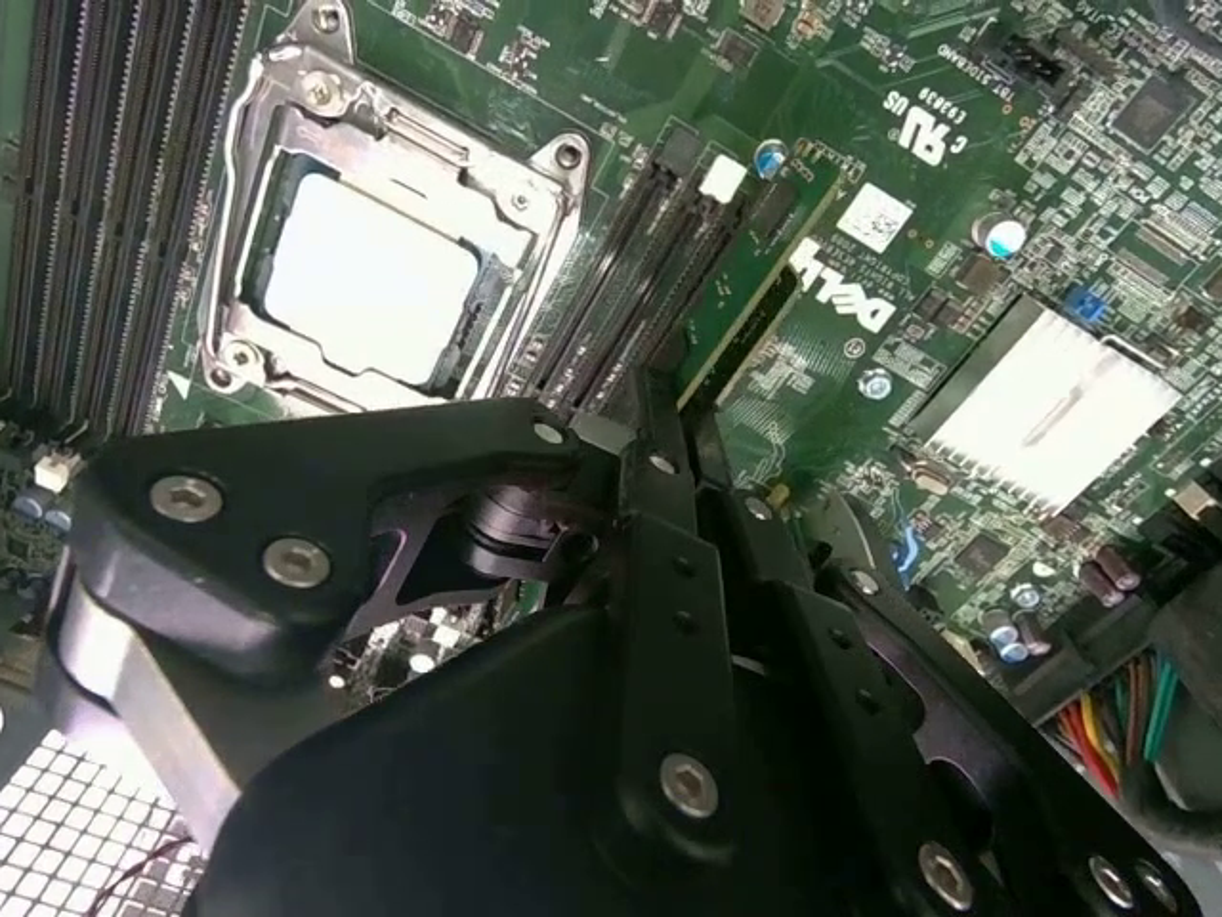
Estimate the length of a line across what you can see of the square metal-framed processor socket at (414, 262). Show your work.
Real size ≈ 7.6 cm
Endpoints: (225, 171), (533, 319)
Size in pixels = √((533 - 225)² + (319 - 171)²) = 342 px
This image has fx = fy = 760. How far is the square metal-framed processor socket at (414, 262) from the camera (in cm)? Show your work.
Distance = focal length × real size / size in pixels = 760 × 7.6 / 342 = 16.9 cm
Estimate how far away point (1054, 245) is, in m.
0.171
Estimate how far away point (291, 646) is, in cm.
6.9
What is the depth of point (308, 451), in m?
0.088
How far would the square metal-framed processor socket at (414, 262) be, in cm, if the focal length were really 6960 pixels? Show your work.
Distance = focal length × real size / size in pixels = 6960 × 7.6 / 342 = 154.7 cm
